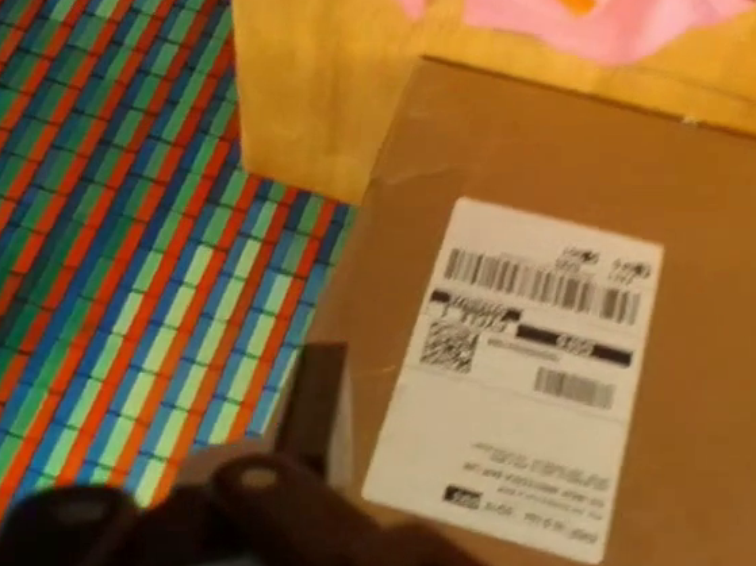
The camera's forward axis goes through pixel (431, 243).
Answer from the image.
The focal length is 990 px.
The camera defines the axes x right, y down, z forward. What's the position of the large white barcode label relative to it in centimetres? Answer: (3.9, 5.8, 42.5)
